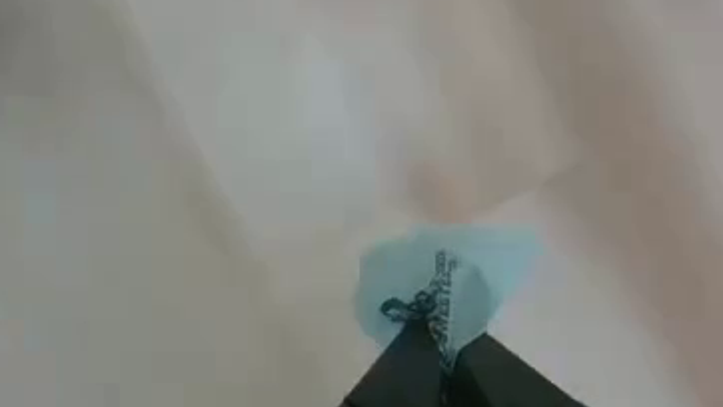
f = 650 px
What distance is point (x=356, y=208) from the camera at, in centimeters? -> 16.5
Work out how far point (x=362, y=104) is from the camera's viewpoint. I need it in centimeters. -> 16.7
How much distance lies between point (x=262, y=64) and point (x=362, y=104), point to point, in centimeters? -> 2.7
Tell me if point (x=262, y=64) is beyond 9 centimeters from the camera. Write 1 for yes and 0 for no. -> 1
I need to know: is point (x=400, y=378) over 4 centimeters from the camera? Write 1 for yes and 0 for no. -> 1
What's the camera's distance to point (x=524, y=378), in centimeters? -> 8.1
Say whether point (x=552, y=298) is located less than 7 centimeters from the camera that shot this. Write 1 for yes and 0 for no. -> 0
